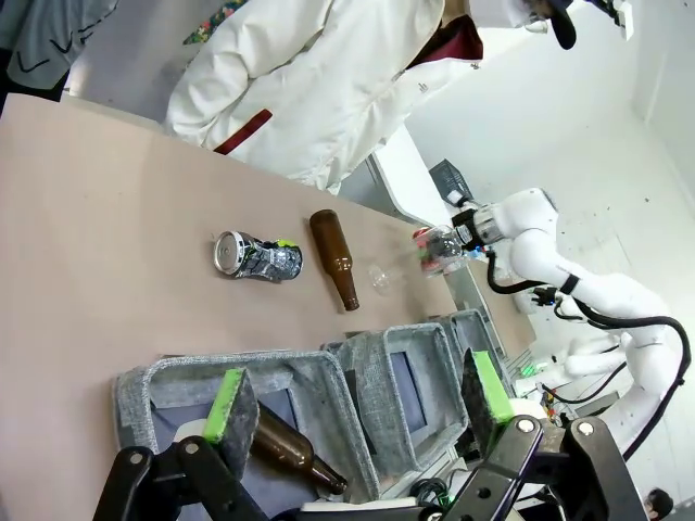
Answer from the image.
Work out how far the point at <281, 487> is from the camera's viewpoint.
Close to 419 millimetres.
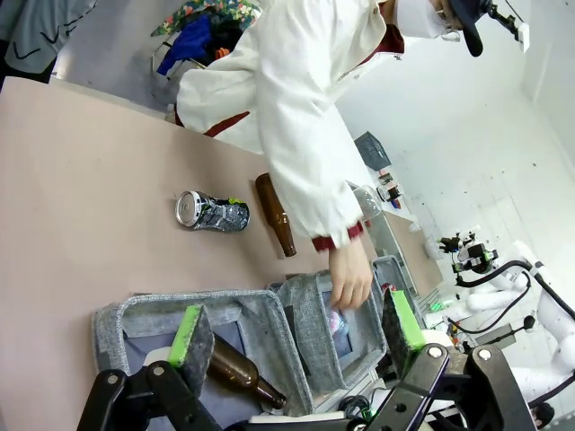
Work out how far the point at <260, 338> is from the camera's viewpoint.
Close to 510 millimetres.
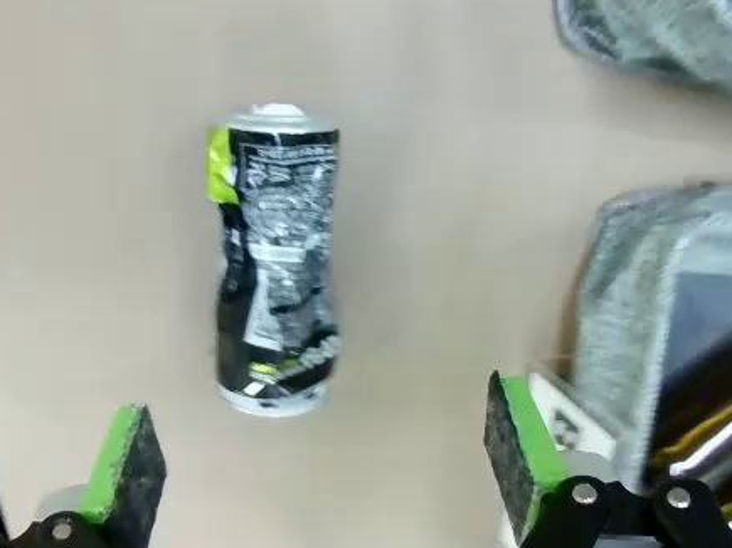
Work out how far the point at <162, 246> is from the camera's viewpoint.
Close to 302 millimetres.
